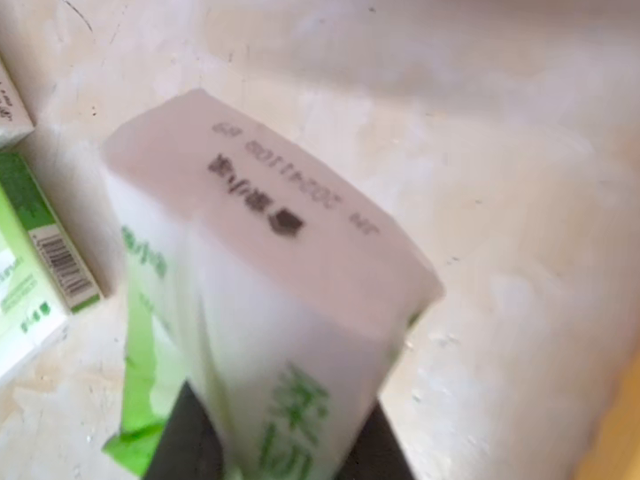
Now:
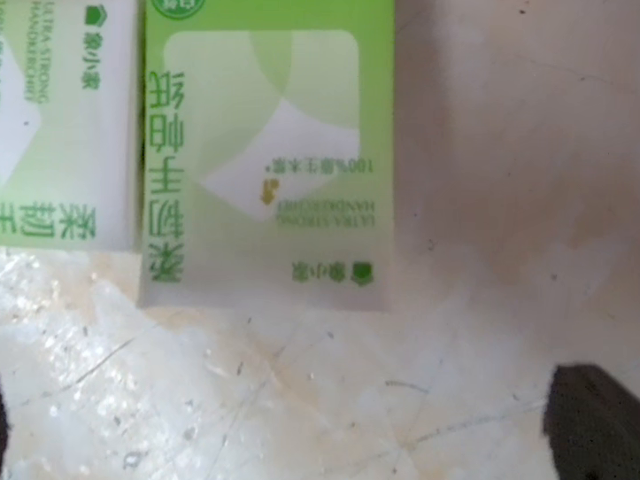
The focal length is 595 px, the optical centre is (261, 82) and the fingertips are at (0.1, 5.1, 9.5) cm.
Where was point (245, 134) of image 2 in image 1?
out of view
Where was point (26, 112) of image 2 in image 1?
out of view
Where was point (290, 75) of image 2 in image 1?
out of view
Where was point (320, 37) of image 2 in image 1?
out of view
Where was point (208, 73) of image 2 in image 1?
out of view
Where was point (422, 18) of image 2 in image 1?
[57, 154]
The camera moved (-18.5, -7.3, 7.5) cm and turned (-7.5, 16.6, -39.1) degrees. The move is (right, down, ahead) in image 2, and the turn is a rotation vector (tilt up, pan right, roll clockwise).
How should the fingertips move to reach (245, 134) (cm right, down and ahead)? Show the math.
In image 1: out of view, so can't triangulate
Depth: about 12.2 cm
Right of the camera = (x - centre x) * depth / focal length = (245 - 261) * 12.2 / 595 = -0.3 cm
Down from the camera = (y - centre y) * depth / focal length = (134 - 82) * 12.2 / 595 = 1.1 cm
From the fingertips = (right, down, depth) - fingertips = (-0.3, 1.1, 12.2) - (0.1, 5.1, 9.5) = (-0.4, -4.0, 2.7) cm
Is that point where the fingertips would close? no
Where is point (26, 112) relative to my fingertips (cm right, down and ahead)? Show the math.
In image 1: out of view, so can't triangulate
Depth: about 12.4 cm
Right of the camera = (x - centre x) * depth / focal length = (26 - 261) * 12.4 / 595 = -4.9 cm
Down from the camera = (y - centre y) * depth / focal length = (112 - 82) * 12.4 / 595 = 0.6 cm
From the fingertips = (right, down, depth) - fingertips = (-4.9, 0.6, 12.4) - (0.1, 5.1, 9.5) = (-5.0, -4.5, 2.9) cm
Is that point where the fingertips would close? no
